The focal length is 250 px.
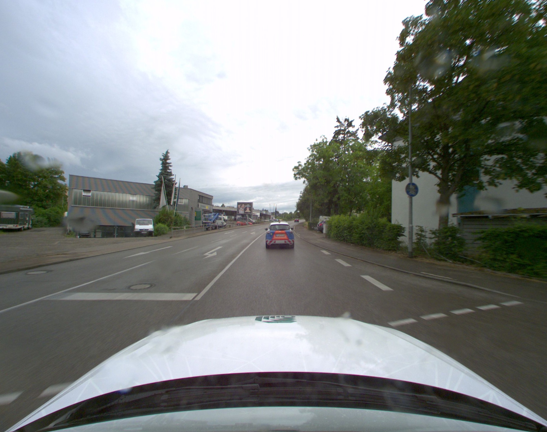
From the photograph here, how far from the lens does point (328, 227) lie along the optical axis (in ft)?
71.0

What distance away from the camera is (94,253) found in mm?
12209

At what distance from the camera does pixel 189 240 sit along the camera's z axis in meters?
19.6

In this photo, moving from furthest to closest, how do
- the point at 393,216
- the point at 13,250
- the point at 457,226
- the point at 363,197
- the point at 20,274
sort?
the point at 363,197, the point at 393,216, the point at 13,250, the point at 457,226, the point at 20,274

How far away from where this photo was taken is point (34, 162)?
47803 mm

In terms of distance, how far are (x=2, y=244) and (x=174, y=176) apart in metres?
20.8

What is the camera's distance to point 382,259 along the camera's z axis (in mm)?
9301

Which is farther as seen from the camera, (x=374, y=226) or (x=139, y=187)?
(x=139, y=187)

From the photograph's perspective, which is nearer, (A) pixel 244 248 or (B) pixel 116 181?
(A) pixel 244 248

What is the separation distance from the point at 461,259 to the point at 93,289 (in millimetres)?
11218

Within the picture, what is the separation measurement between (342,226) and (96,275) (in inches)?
585

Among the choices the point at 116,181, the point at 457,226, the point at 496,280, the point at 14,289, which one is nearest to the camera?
the point at 14,289

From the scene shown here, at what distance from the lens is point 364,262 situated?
29.4 ft

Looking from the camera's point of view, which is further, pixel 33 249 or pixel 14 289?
pixel 33 249

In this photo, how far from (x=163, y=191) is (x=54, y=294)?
32763 millimetres

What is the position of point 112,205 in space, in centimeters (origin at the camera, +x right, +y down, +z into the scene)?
(-2477, -161, 3771)

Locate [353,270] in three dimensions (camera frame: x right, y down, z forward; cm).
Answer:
(251, 168, 770)

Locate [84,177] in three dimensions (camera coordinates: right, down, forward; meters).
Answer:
(-27.51, -5.56, 35.82)

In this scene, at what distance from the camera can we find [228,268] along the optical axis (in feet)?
27.5

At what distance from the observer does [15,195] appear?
43241 millimetres

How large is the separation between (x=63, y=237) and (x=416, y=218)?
1163 inches

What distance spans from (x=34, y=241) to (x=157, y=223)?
40.3 ft

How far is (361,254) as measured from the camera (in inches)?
434
